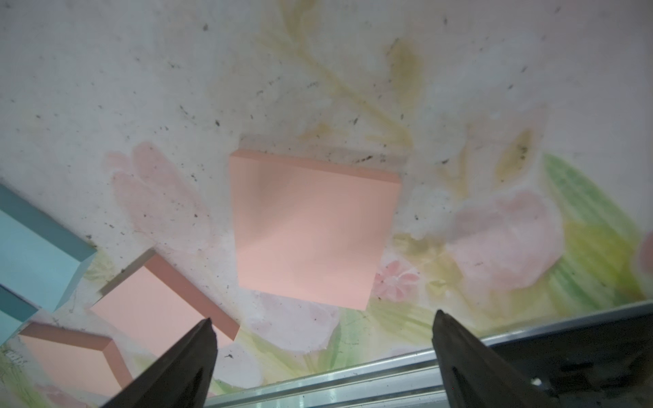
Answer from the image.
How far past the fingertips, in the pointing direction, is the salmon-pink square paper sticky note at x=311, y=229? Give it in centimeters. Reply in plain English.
Around 3.2 cm forward.
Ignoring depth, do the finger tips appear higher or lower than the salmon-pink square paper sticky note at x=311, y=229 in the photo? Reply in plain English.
The finger tips are lower in the photo.
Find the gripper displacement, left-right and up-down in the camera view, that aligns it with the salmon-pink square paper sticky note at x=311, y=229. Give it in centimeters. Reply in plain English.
0.7 cm to the left and 2.5 cm up, roughly.
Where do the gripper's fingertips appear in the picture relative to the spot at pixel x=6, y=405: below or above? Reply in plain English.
The gripper's fingertips appear above the spot at pixel x=6, y=405 in the picture.
